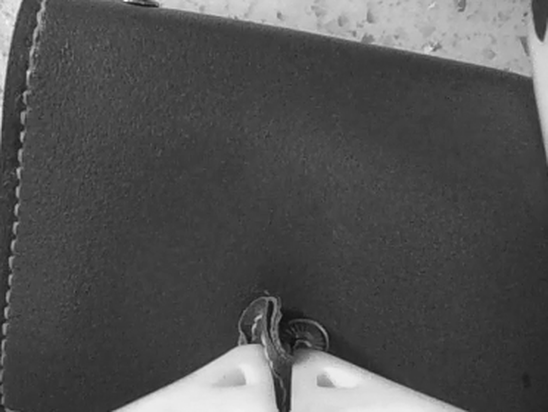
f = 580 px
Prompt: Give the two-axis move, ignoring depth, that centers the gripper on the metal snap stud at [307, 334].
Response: right by 4mm, then up by 5mm

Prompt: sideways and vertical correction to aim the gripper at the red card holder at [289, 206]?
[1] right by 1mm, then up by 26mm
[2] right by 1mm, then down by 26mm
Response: 1

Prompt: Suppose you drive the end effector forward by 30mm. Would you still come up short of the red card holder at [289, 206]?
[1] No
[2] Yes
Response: 1

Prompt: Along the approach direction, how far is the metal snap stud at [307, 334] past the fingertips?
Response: 5mm

